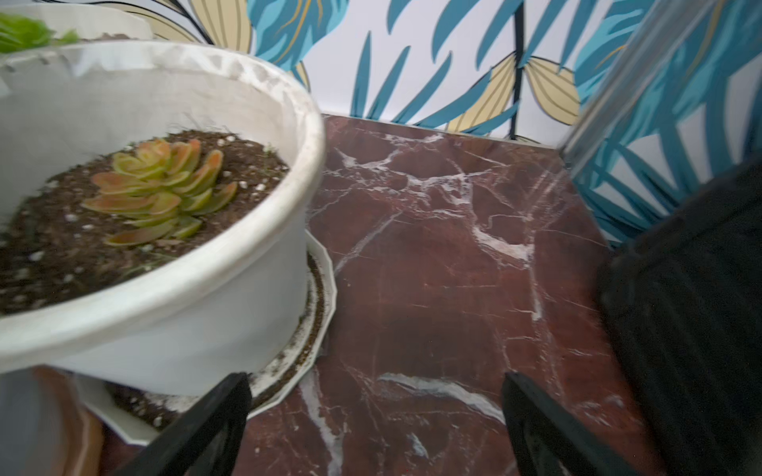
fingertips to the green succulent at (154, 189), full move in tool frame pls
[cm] left: 10; up: 5; forward: 5
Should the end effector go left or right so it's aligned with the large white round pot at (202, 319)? left
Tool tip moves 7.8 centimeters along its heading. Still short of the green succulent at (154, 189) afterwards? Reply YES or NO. NO
